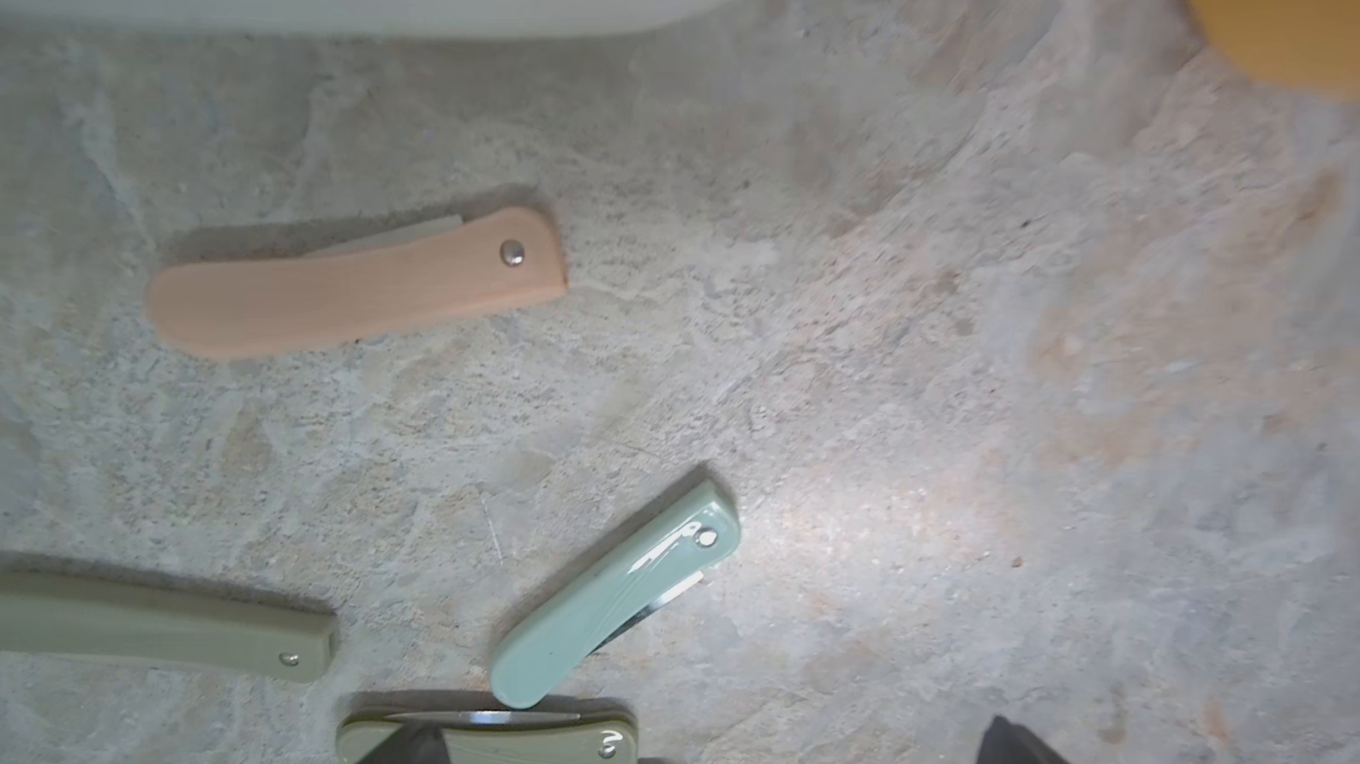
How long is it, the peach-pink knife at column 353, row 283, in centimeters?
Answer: 9.9 cm.
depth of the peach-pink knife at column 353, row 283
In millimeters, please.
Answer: 138 mm.
